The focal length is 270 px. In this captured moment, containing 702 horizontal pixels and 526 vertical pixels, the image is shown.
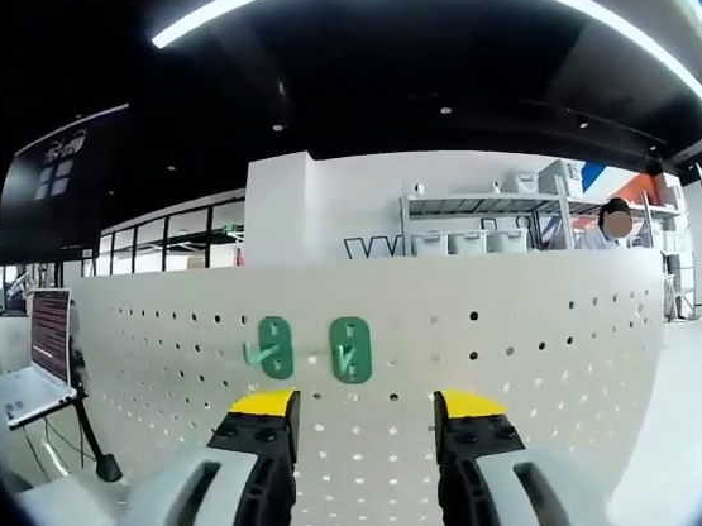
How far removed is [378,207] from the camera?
270.1cm

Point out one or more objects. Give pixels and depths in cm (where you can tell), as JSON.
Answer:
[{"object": "laptop", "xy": [37, 360]}, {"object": "white pegboard mounting plate", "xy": [510, 334], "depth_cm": 14.5}, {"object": "cable stand", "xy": [100, 455]}]

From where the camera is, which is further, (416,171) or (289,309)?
(416,171)

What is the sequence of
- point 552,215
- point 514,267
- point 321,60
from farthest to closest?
1. point 552,215
2. point 321,60
3. point 514,267

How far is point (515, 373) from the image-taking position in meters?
0.141

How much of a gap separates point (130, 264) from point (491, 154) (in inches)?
238.31

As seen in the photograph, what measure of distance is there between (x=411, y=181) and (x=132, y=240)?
5.074 m

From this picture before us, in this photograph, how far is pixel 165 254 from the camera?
3.750m

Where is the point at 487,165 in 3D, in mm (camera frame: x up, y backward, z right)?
(1075, -2507, 1473)

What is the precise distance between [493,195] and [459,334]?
7.429 ft

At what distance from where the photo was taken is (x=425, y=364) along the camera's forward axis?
0.153m

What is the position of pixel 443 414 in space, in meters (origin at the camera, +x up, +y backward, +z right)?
(-0.058, -0.086, 0.035)

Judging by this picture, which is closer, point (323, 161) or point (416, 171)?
point (416, 171)

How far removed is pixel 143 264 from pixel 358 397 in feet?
17.584

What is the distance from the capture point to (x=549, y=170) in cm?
203.8

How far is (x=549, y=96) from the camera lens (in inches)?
67.63

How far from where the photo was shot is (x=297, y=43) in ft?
5.086

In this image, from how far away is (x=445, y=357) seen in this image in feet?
0.495
